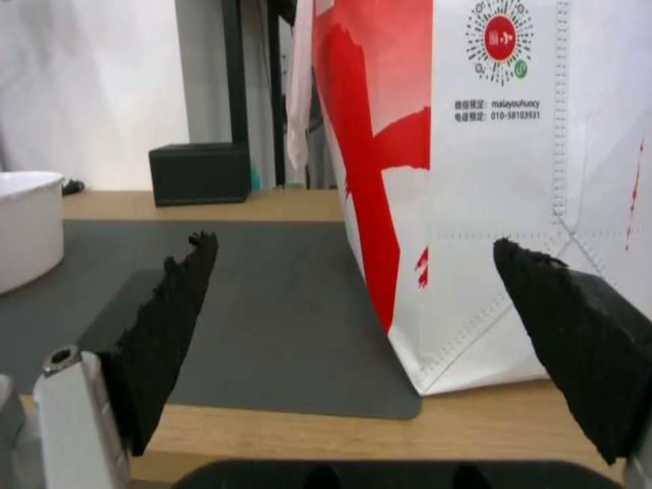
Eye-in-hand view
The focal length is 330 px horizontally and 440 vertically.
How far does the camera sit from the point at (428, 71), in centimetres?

22.2 cm.

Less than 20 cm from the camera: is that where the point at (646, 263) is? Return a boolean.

False

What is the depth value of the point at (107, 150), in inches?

35.3 in.

